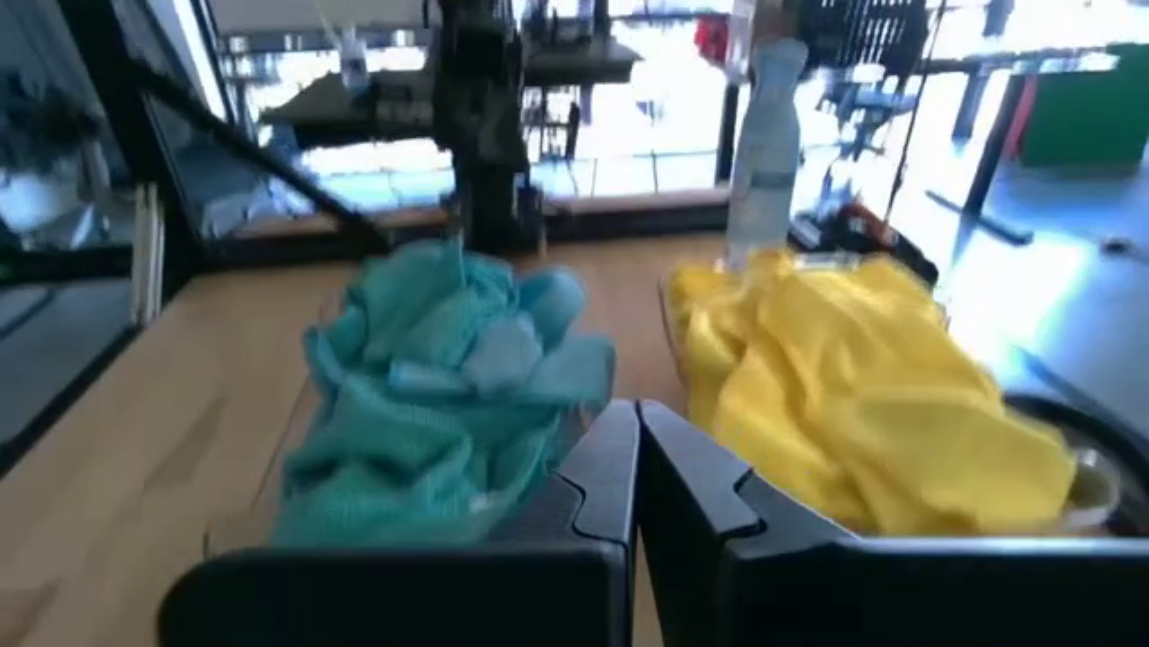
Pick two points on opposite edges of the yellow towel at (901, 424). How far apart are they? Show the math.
Actual size: about 25.3 cm
Edges: (692, 265), (1039, 529)
Apparent size = sqrt((1039 - 692)^2 + (529 - 265)^2) = 436 px
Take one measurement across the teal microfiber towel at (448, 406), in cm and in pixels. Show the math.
Actual size: about 15.2 cm
Edges: (317, 385), (566, 426)
Apparent size = sqrt((566 - 317)^2 + (426 - 385)^2) = 252 px
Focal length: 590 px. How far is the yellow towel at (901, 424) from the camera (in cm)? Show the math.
Distance from the camera = focal length * actual size / apparent size = 590 * 25.3 / 436 = 34.2 cm
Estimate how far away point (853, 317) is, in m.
0.342
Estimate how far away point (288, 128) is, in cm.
114.5
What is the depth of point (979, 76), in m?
2.540
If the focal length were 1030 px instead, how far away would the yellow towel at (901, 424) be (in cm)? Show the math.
Distance from the camera = focal length * actual size / apparent size = 1030 * 25.3 / 436 = 59.8 cm
